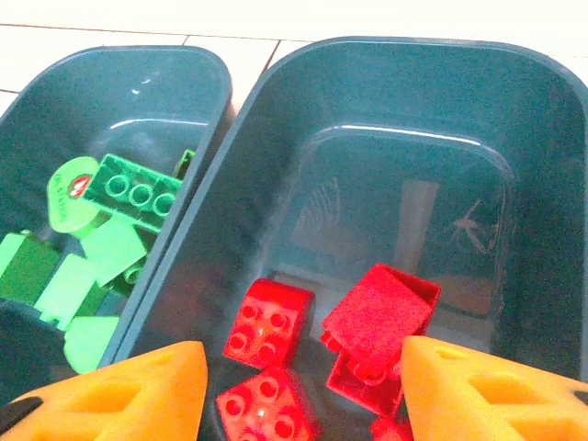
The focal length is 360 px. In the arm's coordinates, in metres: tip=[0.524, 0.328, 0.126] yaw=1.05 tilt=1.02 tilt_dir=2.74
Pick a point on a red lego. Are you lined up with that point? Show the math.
Red lego: at (264, 337)
Spot straight below the gripper: (337, 393)
Offset right in the picture ≈ -0.034 m
Offset up in the picture ≈ 0.028 m
Picture right, in the arm's axes = (cos(yaw), sin(yaw)) = (cos(1.05), sin(1.05)) = (0.498, 0.867)
Picture up, in the arm's axes = (-sin(yaw), cos(yaw)) = (-0.867, 0.498)
Move = offset right · picture right + offset up · picture up = -0.034 · (0.498, 0.867) + 0.028 · (-0.867, 0.498) = (-0.041, -0.016) m
New position = tip + move = (0.524, 0.328) + (-0.041, -0.016) = (0.483, 0.312) m
Distance to move = √((-0.041)² + (-0.016)²) = 0.044 m
Lined up (within 0.02 m)? 0.044 ≥ 0.02, so no
